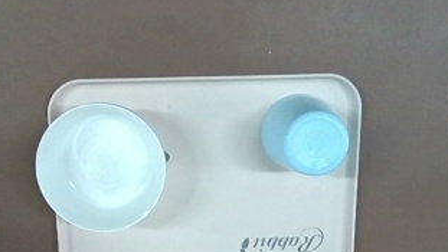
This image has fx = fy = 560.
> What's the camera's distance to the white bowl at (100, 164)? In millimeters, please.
Its depth is about 551 millimeters.
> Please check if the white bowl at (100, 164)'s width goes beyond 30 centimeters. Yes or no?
no
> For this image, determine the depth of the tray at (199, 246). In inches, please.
It's 23.2 inches away.
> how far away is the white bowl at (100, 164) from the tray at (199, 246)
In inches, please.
Best guess: 5.3 inches.
